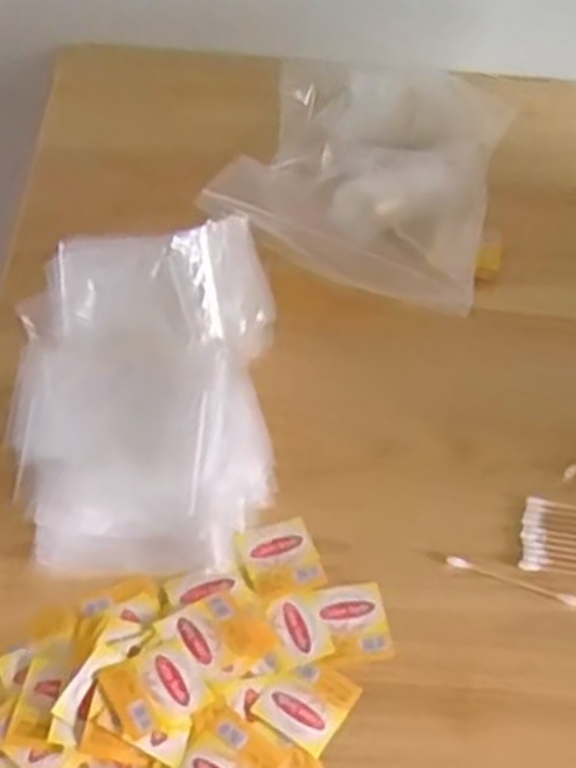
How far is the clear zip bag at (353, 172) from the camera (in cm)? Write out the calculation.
Edge pixels: (201, 189), (477, 264)
Physical size ≈ 20.0 cm
Size in pixels = √((477 - 201)² + (264 - 189)²) = 286 px
Focal length ≈ 1000 px
Distance from the camera = focal length × physical size / size in pixels = 1000 × 20.0 / 286 = 69.9 cm
